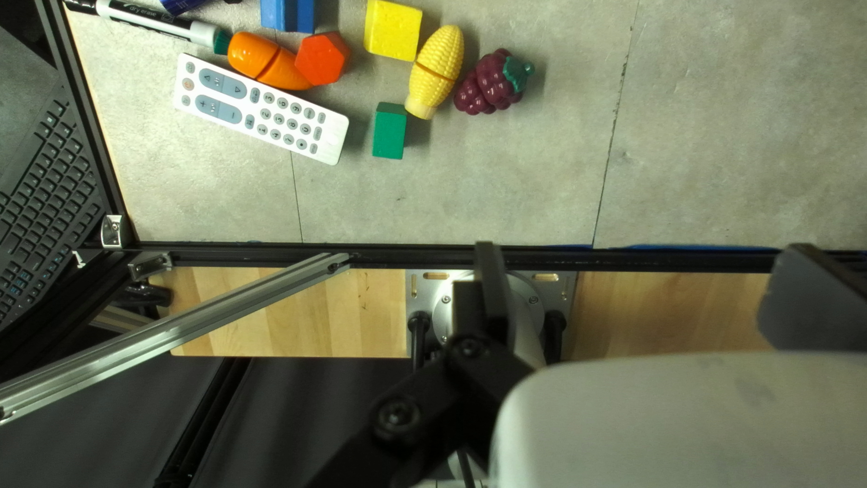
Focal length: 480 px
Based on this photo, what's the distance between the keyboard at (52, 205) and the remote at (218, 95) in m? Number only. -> 0.365
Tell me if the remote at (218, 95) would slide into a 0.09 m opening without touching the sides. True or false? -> true
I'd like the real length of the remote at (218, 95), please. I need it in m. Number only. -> 0.149
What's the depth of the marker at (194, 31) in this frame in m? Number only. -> 0.396
